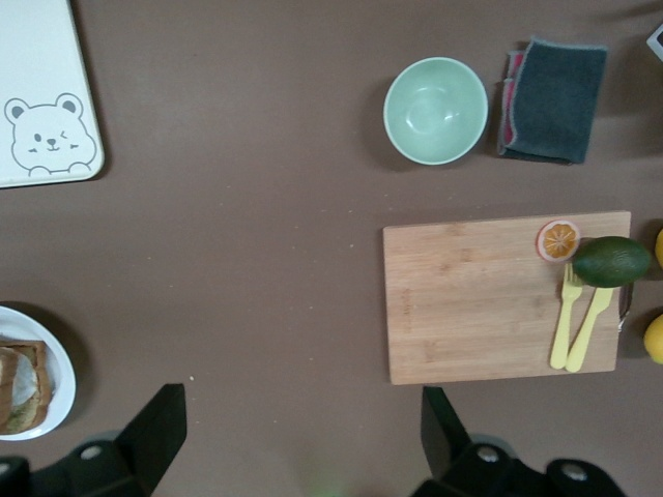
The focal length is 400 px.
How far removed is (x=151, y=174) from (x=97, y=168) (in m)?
0.071

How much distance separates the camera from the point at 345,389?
24.12 inches

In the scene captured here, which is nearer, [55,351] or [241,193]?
[241,193]

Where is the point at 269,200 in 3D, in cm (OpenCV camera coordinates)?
(-8.8, -6.8, 54.8)

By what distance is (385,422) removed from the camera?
0.625 metres

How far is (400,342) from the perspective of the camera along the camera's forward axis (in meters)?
0.580

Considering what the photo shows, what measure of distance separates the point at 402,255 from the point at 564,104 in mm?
274

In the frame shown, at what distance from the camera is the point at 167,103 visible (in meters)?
0.521

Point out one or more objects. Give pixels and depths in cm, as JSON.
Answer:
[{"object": "plate", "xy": [57, 363], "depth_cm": 59.8}]

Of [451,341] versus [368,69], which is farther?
[451,341]

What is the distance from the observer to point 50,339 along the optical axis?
0.572 m

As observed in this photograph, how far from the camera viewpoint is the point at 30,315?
59.9 cm

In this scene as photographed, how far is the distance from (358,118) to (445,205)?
16.4cm

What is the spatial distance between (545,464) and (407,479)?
22.1cm

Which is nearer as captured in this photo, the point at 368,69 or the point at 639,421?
the point at 368,69

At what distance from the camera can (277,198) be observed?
0.547m

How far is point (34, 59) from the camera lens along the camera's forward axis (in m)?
0.510

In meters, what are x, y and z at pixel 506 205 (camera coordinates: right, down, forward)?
(0.233, -0.060, 0.541)
